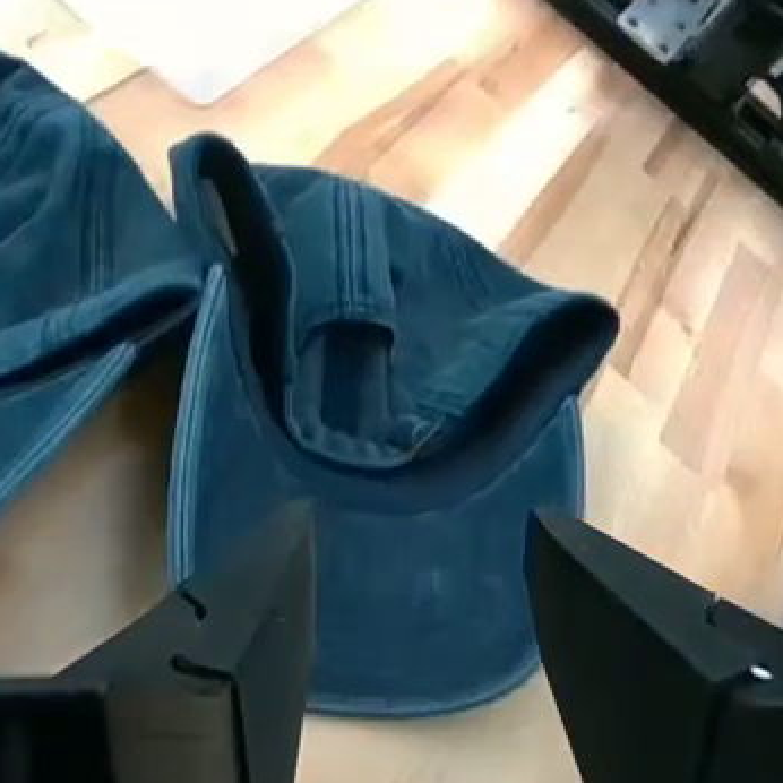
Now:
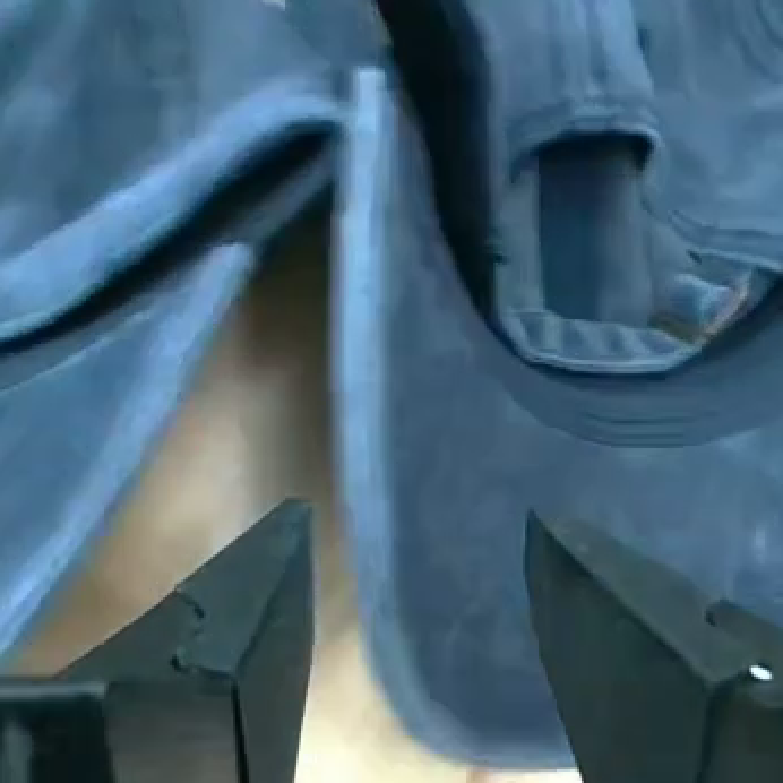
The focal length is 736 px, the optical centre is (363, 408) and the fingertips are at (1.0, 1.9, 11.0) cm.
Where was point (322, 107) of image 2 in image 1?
[192, 280]
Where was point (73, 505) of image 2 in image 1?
out of view
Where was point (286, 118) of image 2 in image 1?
[170, 281]
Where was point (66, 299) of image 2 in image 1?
[19, 362]
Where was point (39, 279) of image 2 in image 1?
[3, 348]
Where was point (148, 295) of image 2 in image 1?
[71, 366]
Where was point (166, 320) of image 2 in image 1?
[80, 379]
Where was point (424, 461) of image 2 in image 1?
[219, 487]
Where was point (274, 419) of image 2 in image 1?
[132, 471]
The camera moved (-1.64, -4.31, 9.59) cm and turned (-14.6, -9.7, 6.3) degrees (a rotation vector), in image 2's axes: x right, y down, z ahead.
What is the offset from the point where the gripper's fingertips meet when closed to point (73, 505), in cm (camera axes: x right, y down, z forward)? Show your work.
Same point in image 1: out of view, so can't triangulate
Estimated depth: about 12.7 cm
Right of the camera = (x - centre x) * depth / focal length = (73 - 363) * 12.7 / 736 = -5.0 cm
Down from the camera = (y - centre y) * depth / focal length = (505 - 408) * 12.7 / 736 = 1.7 cm
From the fingertips = (right, down, depth) - fingertips = (-5.0, 1.7, 12.7) - (1.0, 1.9, 11.0) = (-6.0, -0.2, 1.7) cm
Would the fingertips close on that exact spot? no
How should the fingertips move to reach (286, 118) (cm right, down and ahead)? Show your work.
Same point in image 1: (170, 281)
Lens distortion: small, but the parallax is too slight for a reliable depth
Estimated depth: about 12.9 cm
Right of the camera = (x - centre x) * depth / focal length = (286 - 363) * 12.9 / 736 = -1.3 cm
Down from the camera = (y - centre y) * depth / focal length = (118 - 408) * 12.9 / 736 = -5.1 cm
From the fingertips = (right, down, depth) - fingertips = (-1.3, -5.1, 12.9) - (1.0, 1.9, 11.0) = (-2.3, -7.0, 1.9) cm
Would the fingertips close on that exact spot? no
